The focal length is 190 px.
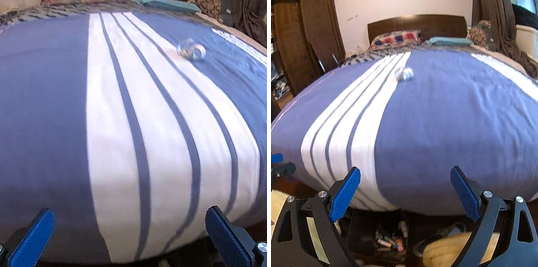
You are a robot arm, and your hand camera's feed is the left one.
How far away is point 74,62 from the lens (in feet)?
0.98

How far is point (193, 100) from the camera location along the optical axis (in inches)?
9.31

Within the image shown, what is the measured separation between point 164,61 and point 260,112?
0.19 metres

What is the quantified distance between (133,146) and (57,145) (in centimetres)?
7.3

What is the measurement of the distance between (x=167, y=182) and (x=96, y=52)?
11.29 inches

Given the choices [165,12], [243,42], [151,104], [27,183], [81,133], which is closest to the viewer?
[27,183]

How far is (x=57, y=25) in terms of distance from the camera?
21.34 inches

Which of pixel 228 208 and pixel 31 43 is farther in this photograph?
pixel 31 43

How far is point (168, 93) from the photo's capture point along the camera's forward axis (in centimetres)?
24.4

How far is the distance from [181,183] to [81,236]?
11.8cm

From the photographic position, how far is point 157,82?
0.871 feet

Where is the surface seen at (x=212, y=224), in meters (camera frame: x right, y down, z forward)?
(0.047, 0.053, 0.094)

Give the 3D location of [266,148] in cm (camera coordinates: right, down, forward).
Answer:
(17.7, 1.3, 20.3)

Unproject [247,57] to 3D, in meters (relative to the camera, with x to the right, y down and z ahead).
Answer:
(0.416, -0.294, 0.561)

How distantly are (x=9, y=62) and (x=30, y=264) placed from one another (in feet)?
1.25

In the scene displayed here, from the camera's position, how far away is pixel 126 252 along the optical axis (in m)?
0.23

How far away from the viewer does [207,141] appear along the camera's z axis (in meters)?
0.19

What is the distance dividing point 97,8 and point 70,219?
1.19 metres

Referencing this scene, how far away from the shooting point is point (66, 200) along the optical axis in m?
0.15

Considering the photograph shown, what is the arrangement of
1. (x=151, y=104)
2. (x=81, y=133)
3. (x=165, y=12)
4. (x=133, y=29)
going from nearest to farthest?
(x=81, y=133), (x=151, y=104), (x=133, y=29), (x=165, y=12)

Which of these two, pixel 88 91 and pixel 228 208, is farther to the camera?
pixel 88 91

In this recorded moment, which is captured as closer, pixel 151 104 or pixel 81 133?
pixel 81 133

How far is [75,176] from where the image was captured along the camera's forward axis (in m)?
0.15
